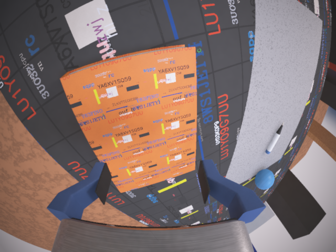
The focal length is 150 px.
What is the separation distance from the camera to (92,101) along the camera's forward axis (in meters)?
0.11

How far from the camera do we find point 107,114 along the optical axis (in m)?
0.13

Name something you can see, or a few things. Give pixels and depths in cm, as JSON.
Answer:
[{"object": "ball", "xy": [265, 179], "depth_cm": 36.1}, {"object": "book", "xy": [138, 113], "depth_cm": 13.6}, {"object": "marker", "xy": [274, 139], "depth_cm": 30.4}]

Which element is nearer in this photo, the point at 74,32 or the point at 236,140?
the point at 74,32

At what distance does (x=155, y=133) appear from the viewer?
0.15m

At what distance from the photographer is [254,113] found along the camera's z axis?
0.756 ft

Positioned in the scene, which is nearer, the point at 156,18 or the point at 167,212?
the point at 156,18

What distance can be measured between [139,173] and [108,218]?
1.92 m

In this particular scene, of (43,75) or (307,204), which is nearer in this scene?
(43,75)

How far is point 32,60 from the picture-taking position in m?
0.09

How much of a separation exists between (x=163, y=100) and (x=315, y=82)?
46.3 cm

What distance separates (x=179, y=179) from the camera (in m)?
0.26

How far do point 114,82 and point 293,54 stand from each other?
0.983 feet

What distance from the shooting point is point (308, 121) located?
15.14 inches

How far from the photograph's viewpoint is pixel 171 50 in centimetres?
11.2

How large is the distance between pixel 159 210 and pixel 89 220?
1.85 m

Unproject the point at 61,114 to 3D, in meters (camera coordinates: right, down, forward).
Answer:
(-0.113, -0.012, 0.131)

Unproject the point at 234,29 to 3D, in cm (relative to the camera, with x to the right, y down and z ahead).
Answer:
(7.7, -11.2, 13.7)
